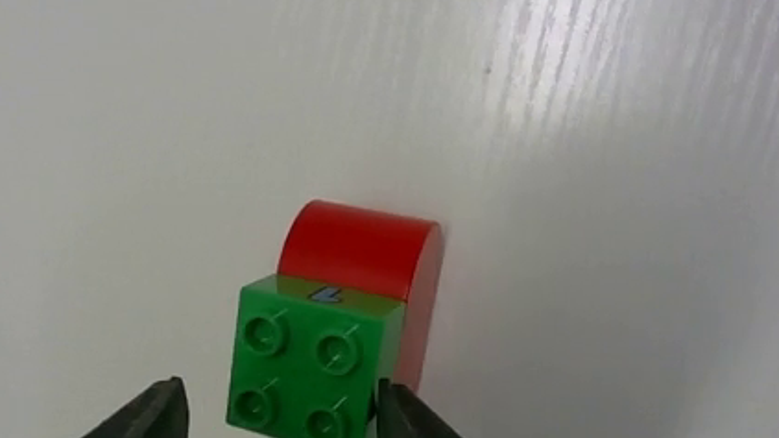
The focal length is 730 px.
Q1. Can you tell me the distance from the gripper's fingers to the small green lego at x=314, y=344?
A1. Around 1.3 centimetres

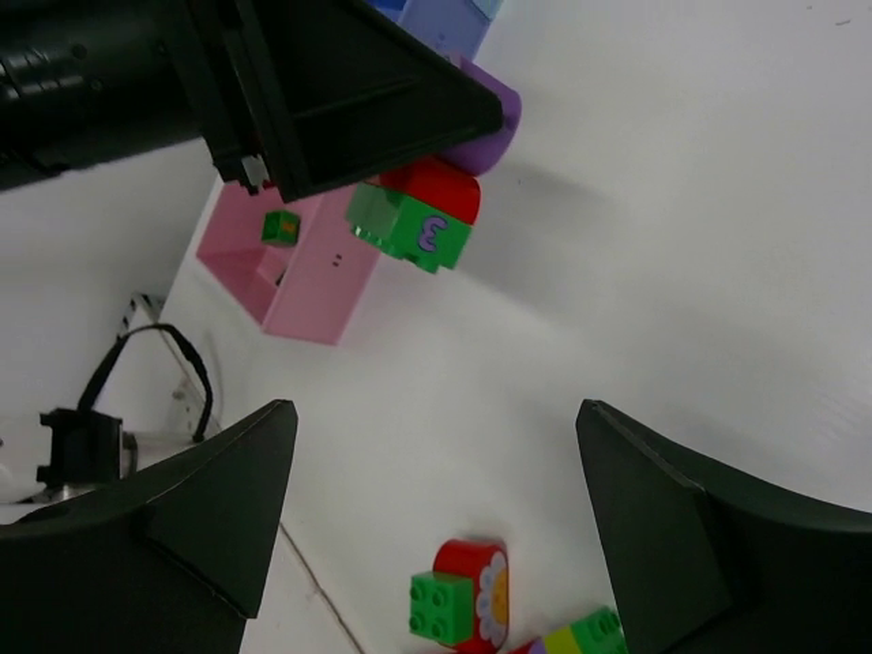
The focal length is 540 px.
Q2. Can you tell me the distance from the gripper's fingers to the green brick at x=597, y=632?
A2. Around 19.4 centimetres

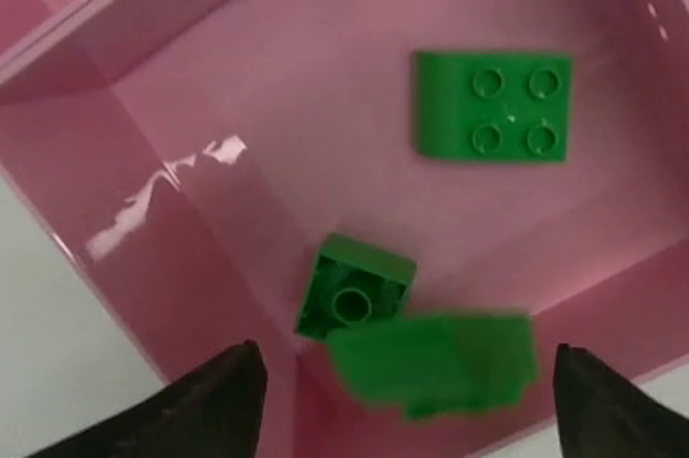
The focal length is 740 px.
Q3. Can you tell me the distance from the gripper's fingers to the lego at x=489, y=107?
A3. Around 9.6 centimetres

